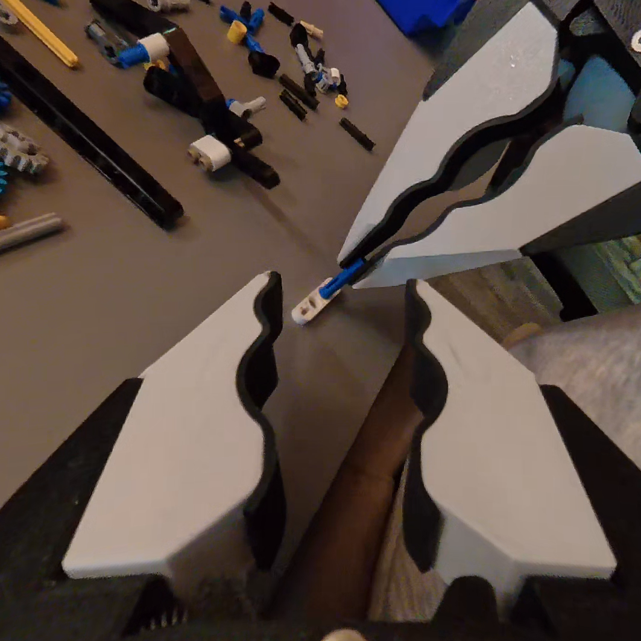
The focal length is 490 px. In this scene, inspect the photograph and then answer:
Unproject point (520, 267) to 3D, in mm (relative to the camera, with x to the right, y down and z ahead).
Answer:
(161, -42, 380)

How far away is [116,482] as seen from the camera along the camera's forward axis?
0.248 feet

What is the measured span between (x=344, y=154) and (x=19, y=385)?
202mm

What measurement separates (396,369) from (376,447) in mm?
42

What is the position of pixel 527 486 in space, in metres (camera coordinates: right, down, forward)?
(0.032, 0.025, 0.071)

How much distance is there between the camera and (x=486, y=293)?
31.0 cm

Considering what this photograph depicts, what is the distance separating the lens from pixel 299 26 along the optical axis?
29.4 cm

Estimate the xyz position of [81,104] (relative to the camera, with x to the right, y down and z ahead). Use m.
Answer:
(-0.081, -0.074, 0.175)

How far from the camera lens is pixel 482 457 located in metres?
0.076

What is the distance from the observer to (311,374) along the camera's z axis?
17.8cm

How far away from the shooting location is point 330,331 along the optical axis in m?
0.195

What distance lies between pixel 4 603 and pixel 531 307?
359mm

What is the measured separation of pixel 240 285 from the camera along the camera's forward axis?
179mm

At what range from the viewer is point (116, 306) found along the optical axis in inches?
5.75

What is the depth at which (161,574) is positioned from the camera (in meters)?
0.063
